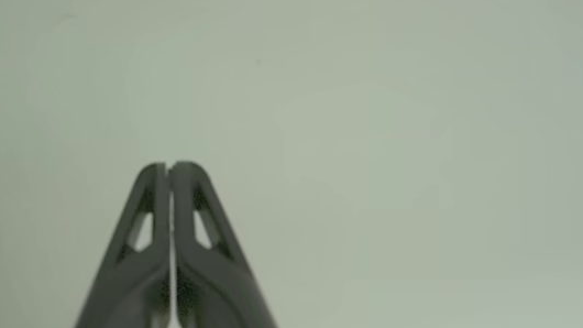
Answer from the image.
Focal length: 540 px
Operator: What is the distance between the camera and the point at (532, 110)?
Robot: The depth is 76.8 cm.
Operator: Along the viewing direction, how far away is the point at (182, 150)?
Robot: The camera is 70.7 cm from the point at (182, 150).
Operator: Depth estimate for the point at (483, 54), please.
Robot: That's 71.6 cm.
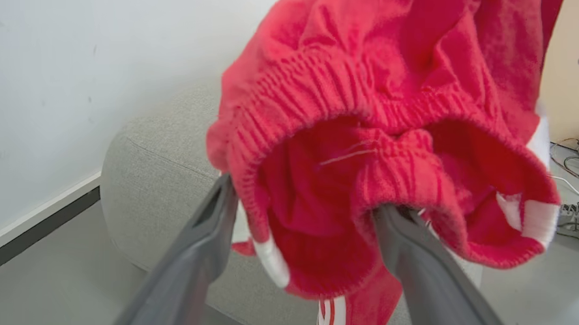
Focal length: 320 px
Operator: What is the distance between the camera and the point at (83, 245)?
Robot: The depth is 68.3 cm.
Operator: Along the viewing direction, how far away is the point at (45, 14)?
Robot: The camera is 51.2 cm from the point at (45, 14).
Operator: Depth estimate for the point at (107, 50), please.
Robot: That's 64.1 cm.
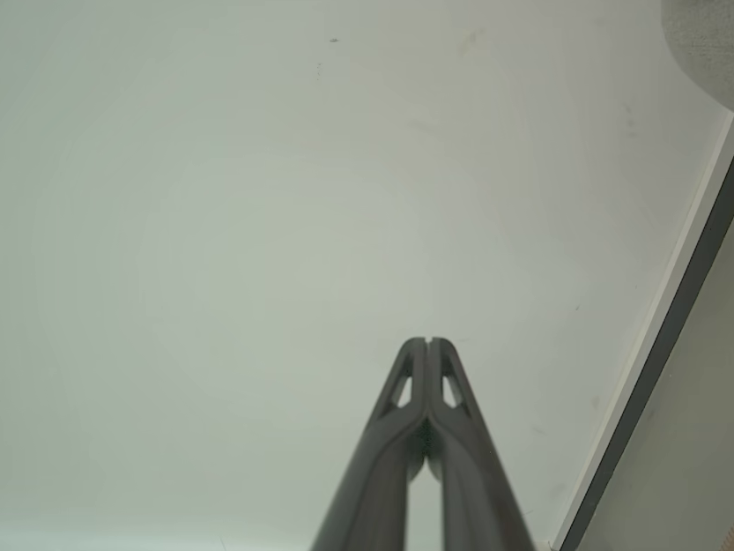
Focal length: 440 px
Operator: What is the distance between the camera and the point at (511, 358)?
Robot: The depth is 69.7 cm.
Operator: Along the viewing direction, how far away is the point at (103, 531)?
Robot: The camera is 96.2 cm from the point at (103, 531).
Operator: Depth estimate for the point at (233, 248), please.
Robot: That's 66.9 cm.
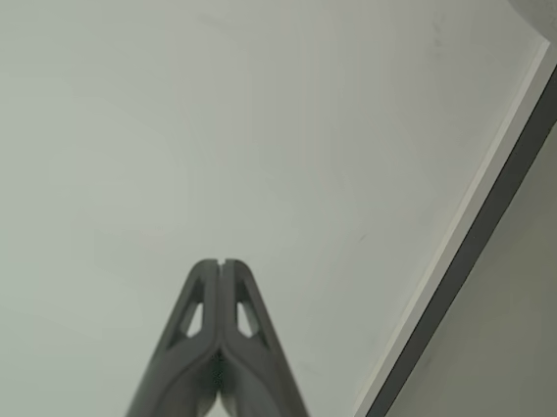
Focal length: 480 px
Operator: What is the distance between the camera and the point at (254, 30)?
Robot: The depth is 57.8 cm.
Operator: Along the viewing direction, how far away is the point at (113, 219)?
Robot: The camera is 65.6 cm from the point at (113, 219).
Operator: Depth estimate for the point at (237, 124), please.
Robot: That's 62.4 cm.
